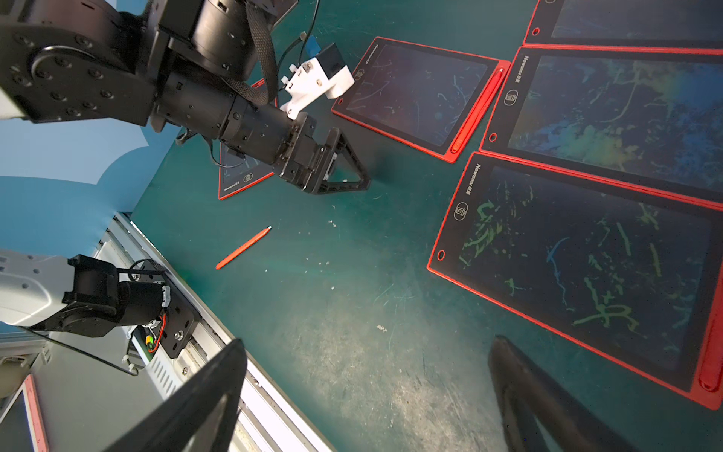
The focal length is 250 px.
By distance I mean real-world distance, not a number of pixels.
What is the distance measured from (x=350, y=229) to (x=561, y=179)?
24.6 centimetres

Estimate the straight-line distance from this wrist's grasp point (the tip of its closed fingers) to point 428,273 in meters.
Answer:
0.210

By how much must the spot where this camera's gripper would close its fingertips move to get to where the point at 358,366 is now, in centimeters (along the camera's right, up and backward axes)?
(-0.8, -11.3, -19.7)

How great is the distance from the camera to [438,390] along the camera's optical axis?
255mm

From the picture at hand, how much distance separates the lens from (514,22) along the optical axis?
34.4cm

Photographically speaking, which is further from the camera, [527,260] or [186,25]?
[527,260]

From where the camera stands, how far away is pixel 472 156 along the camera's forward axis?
0.310 m

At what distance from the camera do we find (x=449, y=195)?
1.015 feet

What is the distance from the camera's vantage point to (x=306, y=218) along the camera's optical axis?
0.383 m

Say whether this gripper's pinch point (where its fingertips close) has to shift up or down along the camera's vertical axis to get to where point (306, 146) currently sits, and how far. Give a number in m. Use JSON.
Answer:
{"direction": "up", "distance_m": 0.114}

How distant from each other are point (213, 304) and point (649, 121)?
0.588 meters

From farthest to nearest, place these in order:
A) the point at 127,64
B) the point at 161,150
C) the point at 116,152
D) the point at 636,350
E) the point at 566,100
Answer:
the point at 161,150 → the point at 116,152 → the point at 566,100 → the point at 636,350 → the point at 127,64

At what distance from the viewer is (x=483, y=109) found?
324mm

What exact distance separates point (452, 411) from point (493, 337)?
0.078 m

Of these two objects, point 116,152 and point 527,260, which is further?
point 116,152

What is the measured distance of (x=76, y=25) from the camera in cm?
15.5

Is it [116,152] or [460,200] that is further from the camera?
[116,152]

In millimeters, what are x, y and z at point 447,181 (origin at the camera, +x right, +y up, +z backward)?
(107, 37, -315)

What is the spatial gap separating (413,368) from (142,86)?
0.337m

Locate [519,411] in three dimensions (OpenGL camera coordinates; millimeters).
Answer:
(51, -60, -83)

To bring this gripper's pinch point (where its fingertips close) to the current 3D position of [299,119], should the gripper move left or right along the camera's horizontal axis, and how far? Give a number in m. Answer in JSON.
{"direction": "left", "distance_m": 0.069}

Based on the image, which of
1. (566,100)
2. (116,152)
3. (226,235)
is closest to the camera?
(566,100)

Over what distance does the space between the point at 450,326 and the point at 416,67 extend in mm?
340

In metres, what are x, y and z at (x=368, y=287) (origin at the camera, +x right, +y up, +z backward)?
(0.009, -0.085, -0.314)

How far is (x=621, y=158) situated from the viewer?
25.2 centimetres

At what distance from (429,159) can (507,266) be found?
0.495 feet

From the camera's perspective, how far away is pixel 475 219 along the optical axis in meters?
0.288
